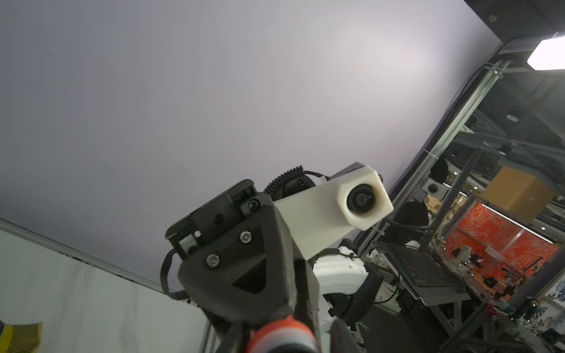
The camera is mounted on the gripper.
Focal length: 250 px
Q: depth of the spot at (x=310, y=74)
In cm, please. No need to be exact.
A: ~60 cm.
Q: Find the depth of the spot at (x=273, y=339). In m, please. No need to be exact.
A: ~0.08 m.
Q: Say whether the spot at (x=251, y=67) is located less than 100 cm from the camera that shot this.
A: Yes.
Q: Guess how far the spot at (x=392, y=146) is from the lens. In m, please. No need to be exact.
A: ~0.66 m.
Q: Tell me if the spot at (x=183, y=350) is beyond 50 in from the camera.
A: No.
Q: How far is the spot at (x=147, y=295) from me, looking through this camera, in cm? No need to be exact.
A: ~65 cm.
